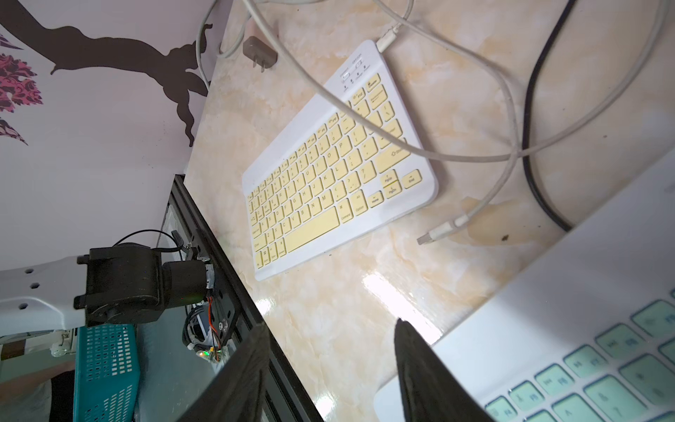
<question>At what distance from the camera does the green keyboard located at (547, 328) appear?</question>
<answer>125 mm.</answer>
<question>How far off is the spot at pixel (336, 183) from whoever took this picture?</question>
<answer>234 mm.</answer>
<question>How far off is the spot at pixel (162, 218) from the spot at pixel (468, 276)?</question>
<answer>705 mm.</answer>
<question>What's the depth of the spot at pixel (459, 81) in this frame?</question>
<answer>174 mm.</answer>
